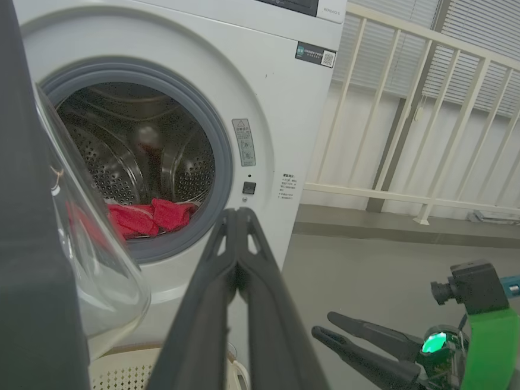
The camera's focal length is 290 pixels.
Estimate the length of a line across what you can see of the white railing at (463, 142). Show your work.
Physical span ~ 78.2 cm
Edges: (445, 205), (490, 51)
Span in the image = sqrt((490 - 445)**2 + (205 - 51)**2) = 160 px
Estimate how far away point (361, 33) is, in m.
1.255
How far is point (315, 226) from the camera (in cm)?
149.8
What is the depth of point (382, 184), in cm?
157.2
